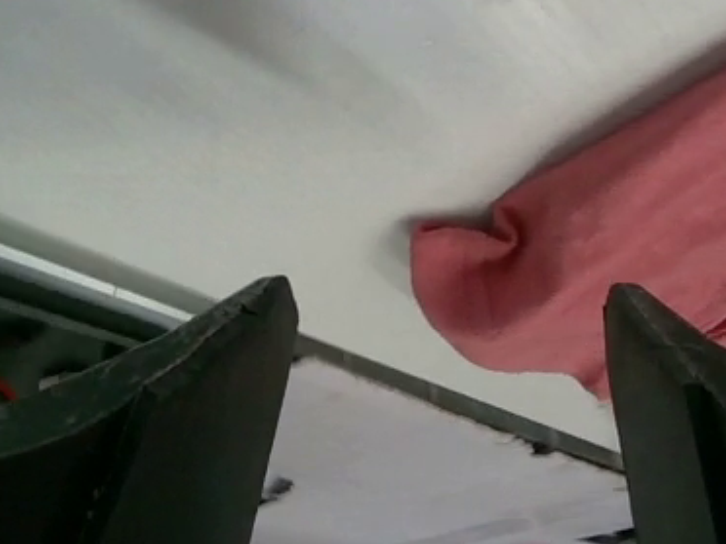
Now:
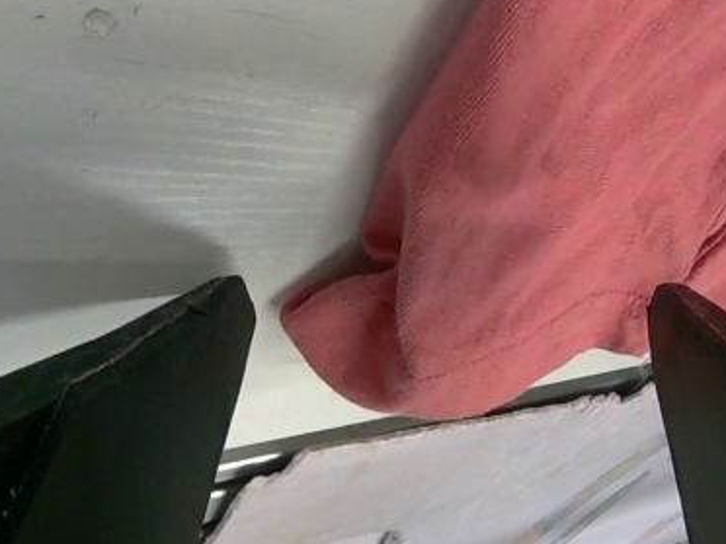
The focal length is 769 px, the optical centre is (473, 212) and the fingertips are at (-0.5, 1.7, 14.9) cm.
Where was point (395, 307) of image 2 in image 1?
[499, 270]
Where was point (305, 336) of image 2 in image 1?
[421, 255]
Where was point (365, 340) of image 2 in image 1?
[458, 280]
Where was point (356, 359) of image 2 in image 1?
[444, 290]
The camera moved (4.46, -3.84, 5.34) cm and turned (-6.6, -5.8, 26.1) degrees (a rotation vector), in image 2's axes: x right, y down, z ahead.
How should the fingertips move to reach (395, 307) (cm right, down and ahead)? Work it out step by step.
In image 1: (499, 270)
Lens distortion: small
Corrected for the turn = (499, 270) rotated by (6.6, 5.8, -26.1) degrees = (578, 149)
Shift in x = 578 − 395 = 183 px
Pixels from centre = 578 − 473 = 105 px
Depth = (focal length × move right − pixels from centre × move ahead) / shift = (769 × 4.46 − 105 × 5.34) / 183 = (3429.74 − 560.7) / 183 = 2869.04 / 183 = 15.7 cm
Right of the camera = (x − centre x) × depth / focal length = (395 − 473) × 15.7 / 769 = -1.6 cm
Down from the camera = (y − centre y) × depth / focal length = (307 − 212) × 15.7 / 769 = 1.9 cm
Offset = (right, down, depth) − fingertips = (-1.6, 1.9, 15.7) − (-0.5, 1.7, 14.9) = (-1.1, 0.2, 0.8) cm
Between the fingers? yes
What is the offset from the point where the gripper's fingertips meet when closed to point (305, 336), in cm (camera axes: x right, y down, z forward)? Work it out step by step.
In image 1: (421, 255)
Lens distortion: small
Corrected for the turn = (421, 255) rotated by (6.6, 5.8, -26.1) degrees = (501, 170)
Shift in x = 501 − 305 = 196 px
Pixels from centre = 501 − 473 = 28 px
Depth = (focal length × move right − pixels from centre × move ahead) / shift = (769 × 4.46 − 28 × 5.34) / 196 = (3429.74 − 149.52) / 196 = 3280.22 / 196 = 16.7 cm
Right of the camera = (x − centre x) × depth / focal length = (305 − 473) × 16.7 / 769 = -3.6 cm
Down from the camera = (y − centre y) × depth / focal length = (336 − 212) × 16.7 / 769 = 2.7 cm
Offset = (right, down, depth) − fingertips = (-3.6, 2.7, 16.7) − (-0.5, 1.7, 14.9) = (-3.1, 1.0, 1.8) cm
Between the fingers? no
